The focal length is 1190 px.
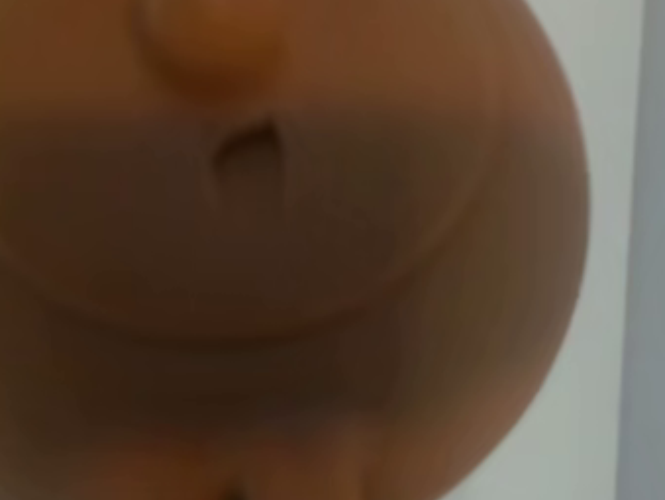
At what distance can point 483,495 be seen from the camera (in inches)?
13.69

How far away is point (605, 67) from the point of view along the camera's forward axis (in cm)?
38.5

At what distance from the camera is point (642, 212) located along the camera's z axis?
0.425 metres

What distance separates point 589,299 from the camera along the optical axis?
1.254 feet

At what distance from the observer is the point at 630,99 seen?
39.5 centimetres

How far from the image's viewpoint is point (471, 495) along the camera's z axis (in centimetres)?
34.3

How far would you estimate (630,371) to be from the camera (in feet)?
1.382

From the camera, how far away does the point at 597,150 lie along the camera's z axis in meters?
0.383
